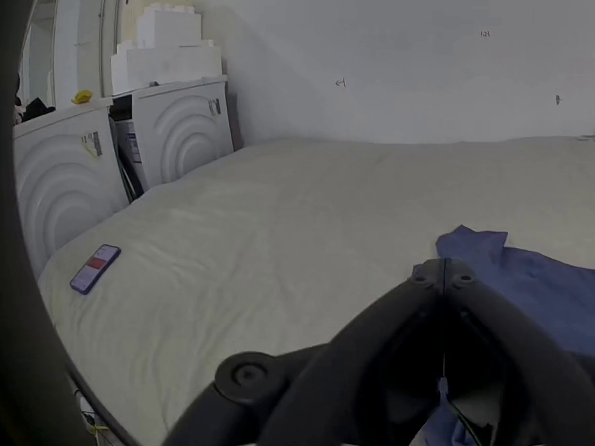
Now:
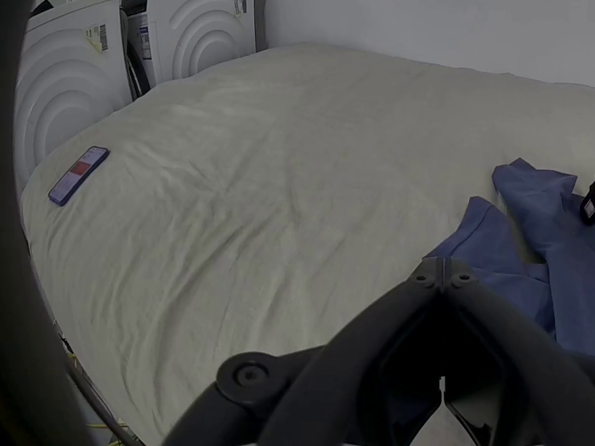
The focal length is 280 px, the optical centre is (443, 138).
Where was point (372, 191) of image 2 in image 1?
[341, 270]
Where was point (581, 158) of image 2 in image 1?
[522, 209]
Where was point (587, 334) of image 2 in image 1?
hidden
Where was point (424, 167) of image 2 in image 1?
[382, 245]
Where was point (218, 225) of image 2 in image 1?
[227, 306]
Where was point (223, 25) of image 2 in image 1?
[202, 127]
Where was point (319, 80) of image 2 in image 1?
[293, 177]
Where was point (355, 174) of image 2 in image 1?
[327, 258]
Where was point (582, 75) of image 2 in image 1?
[532, 126]
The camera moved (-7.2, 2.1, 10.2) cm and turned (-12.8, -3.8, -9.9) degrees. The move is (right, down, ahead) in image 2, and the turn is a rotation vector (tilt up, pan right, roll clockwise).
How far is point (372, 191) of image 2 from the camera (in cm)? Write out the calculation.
Same point in image 1: (341, 270)
Lens distortion: too large to triangulate
Depth ~ 34.2 cm
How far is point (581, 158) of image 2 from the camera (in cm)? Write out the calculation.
Same point in image 1: (522, 209)
Lens distortion: too large to triangulate
Depth ~ 48.9 cm
